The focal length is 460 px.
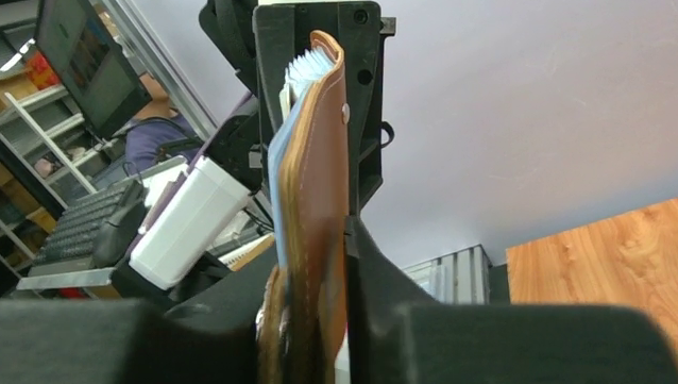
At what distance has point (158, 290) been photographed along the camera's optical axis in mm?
468

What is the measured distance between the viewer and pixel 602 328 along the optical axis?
0.108ft

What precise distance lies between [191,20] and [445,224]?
513 millimetres

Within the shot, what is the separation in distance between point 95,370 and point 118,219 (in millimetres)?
634

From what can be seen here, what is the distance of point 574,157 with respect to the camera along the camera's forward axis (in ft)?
2.140

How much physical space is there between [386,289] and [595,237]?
0.661 metres

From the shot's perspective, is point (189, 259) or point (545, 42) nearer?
point (189, 259)

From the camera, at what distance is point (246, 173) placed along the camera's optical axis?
1.256ft

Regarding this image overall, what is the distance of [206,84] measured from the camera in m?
0.721

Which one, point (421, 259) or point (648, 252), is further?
point (421, 259)

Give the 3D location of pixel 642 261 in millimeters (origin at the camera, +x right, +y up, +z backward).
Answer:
(380, -86, -567)

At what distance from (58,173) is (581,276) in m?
4.402

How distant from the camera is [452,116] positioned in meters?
0.664

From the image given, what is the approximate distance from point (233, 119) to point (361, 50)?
159mm

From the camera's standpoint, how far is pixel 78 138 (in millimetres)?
4086

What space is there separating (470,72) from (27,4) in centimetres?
493.3

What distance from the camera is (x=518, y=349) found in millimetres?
32

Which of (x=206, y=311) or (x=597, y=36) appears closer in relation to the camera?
(x=206, y=311)

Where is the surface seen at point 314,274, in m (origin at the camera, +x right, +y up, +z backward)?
(-0.005, -0.018, -0.103)

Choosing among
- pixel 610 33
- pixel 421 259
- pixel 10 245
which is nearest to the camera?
pixel 610 33

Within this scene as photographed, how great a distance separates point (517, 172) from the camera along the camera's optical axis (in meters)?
0.685

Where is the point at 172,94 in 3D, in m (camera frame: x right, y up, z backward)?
(-0.264, 0.156, -0.722)

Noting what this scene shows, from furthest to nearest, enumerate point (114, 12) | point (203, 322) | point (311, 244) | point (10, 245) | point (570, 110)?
1. point (10, 245)
2. point (114, 12)
3. point (570, 110)
4. point (311, 244)
5. point (203, 322)
